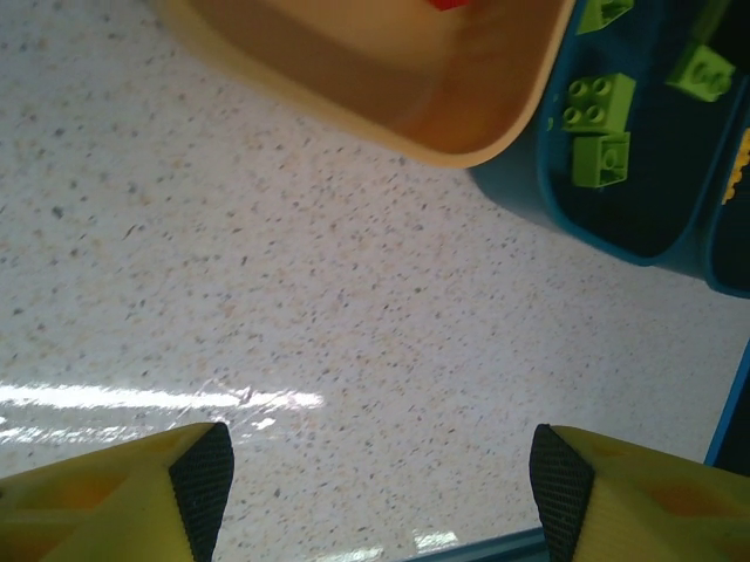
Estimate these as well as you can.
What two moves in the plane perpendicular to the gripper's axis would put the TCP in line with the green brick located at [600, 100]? Shift 13.2 centimeters right and 4.6 centimeters up.
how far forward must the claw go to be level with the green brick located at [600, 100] 23.0 centimeters ahead.
